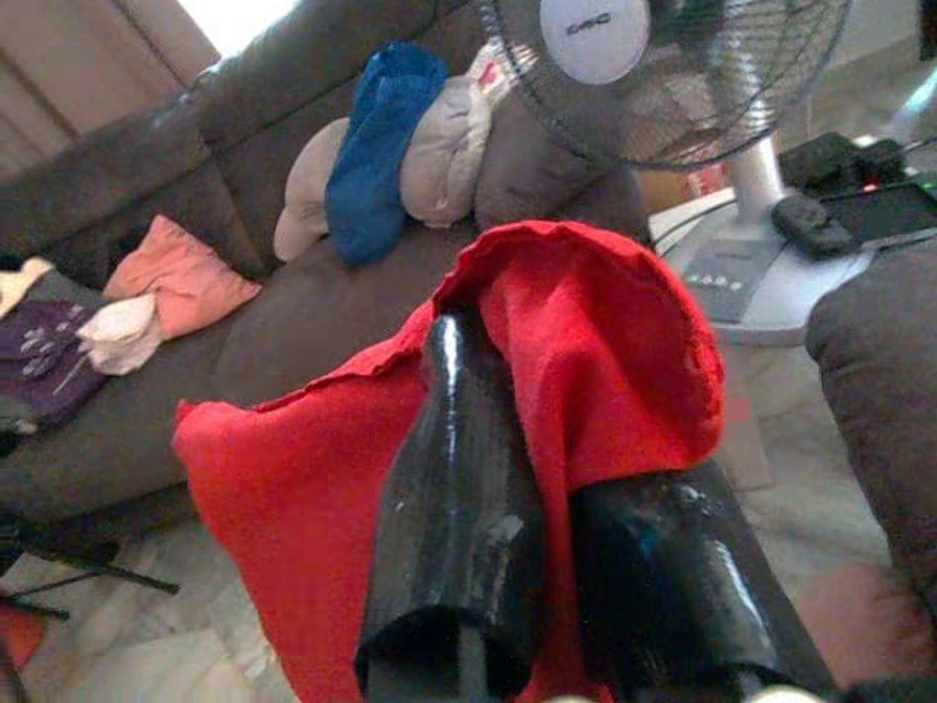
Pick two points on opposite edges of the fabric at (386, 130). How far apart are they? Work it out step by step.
True size ≈ 43.4 cm
Edges: (349, 264), (410, 46)
Size in the image = √((410 - 349)² + (264 - 46)²) = 226 px
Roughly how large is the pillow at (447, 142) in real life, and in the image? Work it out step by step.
True size ≈ 28.1 cm
Edges: (427, 225), (463, 77)
Size in the image = √((463 - 427)² + (225 - 77)²) = 152 px
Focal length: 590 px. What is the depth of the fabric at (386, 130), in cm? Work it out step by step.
Distance from the camera = focal length × true size / size in the image = 590 × 43.4 / 226 = 113.3 cm
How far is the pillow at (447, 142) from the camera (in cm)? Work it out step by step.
Distance from the camera = focal length × true size / size in the image = 590 × 28.1 / 152 = 109.1 cm
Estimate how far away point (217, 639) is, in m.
1.219
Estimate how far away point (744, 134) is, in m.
0.547
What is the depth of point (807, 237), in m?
0.673
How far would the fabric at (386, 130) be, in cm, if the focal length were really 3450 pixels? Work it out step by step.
Distance from the camera = focal length × true size / size in the image = 3450 × 43.4 / 226 = 662.5 cm
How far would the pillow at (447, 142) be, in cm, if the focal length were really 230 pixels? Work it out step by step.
Distance from the camera = focal length × true size / size in the image = 230 × 28.1 / 152 = 42.5 cm
